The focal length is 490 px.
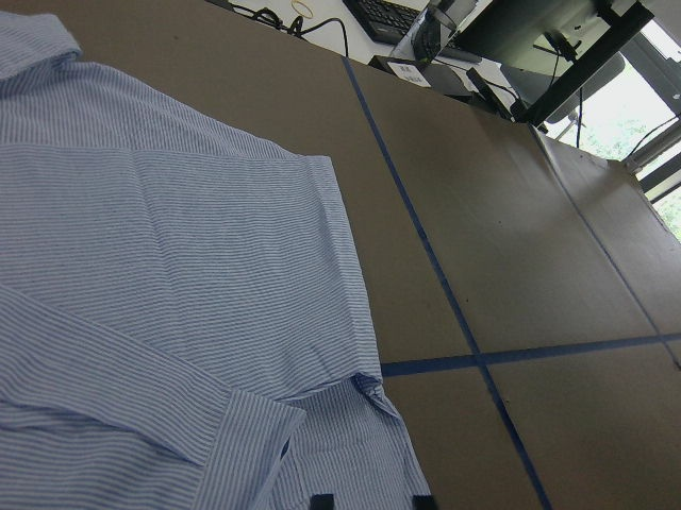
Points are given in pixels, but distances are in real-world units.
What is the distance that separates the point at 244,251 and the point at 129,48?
0.657 ft

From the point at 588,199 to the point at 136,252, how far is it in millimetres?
763

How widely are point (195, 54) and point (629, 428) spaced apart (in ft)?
1.786

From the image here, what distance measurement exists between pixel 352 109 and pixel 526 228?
263mm

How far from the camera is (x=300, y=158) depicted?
0.432 meters

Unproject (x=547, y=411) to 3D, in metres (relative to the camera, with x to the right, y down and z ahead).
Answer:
(0.179, 0.133, 0.429)

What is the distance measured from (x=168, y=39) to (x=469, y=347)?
0.370 metres

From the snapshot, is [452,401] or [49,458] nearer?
[49,458]

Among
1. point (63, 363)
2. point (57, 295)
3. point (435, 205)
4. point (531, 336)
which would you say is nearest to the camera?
point (63, 363)

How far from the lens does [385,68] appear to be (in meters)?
0.749

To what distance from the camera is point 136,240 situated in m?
0.296

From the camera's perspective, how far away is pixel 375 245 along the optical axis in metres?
0.424

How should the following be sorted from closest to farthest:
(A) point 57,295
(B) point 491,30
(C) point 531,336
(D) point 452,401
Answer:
1. (A) point 57,295
2. (D) point 452,401
3. (C) point 531,336
4. (B) point 491,30

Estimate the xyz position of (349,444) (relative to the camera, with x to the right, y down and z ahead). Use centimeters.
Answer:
(0.5, 11.1, 29.4)

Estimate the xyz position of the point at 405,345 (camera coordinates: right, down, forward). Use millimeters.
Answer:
(49, 67, 376)

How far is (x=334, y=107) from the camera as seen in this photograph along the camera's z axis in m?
0.522

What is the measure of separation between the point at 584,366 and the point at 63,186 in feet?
1.614

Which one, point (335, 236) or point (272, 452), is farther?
point (335, 236)

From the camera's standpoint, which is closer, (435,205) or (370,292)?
(370,292)

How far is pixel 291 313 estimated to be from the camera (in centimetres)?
32.6

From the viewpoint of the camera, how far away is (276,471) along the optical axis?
261 mm

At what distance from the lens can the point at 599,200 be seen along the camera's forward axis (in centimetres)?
85.4

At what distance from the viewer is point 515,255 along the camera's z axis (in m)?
0.562
